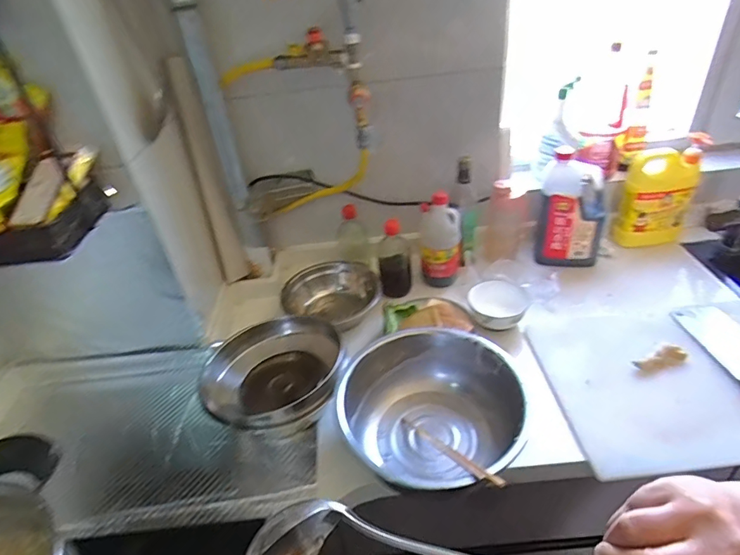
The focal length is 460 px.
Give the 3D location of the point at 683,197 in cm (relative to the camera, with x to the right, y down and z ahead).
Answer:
(76.7, -19.5, 113.0)

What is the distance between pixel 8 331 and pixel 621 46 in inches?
56.87

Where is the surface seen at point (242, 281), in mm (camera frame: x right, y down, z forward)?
(-319, 10, 1159)

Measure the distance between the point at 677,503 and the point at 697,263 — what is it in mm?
1090

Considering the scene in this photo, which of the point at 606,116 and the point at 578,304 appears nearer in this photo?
the point at 578,304

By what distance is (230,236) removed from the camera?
1111 millimetres

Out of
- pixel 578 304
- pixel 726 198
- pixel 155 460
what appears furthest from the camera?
pixel 726 198

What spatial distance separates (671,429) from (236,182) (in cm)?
96.0

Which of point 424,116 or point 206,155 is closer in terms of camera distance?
point 206,155

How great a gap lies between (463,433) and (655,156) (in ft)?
2.590

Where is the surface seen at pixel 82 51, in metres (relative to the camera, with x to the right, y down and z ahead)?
(-0.401, -0.315, 0.644)

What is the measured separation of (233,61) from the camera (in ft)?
3.104

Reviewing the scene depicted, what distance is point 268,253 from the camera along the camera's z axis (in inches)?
46.70

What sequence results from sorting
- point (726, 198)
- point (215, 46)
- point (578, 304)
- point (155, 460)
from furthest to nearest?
point (726, 198) → point (578, 304) → point (215, 46) → point (155, 460)

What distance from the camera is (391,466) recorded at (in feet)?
2.479

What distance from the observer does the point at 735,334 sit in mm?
916

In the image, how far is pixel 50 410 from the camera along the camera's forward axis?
1.006 m

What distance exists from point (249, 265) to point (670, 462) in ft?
3.078

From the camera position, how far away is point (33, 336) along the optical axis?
0.958 metres

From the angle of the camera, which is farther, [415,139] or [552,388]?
[415,139]

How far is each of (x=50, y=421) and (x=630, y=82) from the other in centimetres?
151.9

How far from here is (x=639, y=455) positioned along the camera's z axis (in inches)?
28.80

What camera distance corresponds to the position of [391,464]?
2.489 ft
